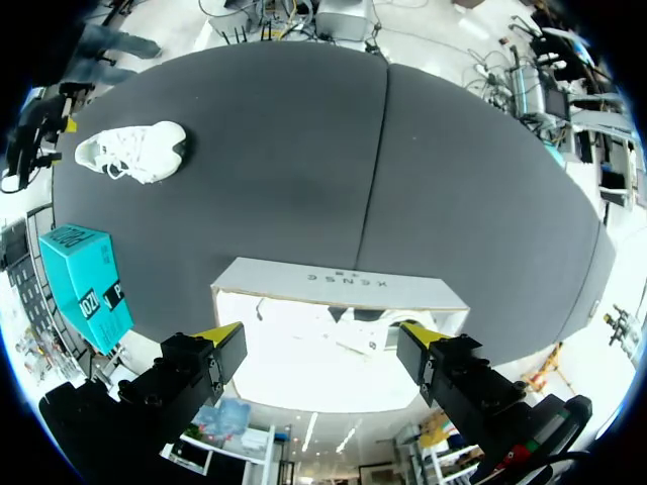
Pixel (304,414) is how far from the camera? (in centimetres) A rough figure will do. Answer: Roughly 173 centimetres.
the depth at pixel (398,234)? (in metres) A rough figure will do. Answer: About 0.33 metres.
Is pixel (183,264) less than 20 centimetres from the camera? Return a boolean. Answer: False
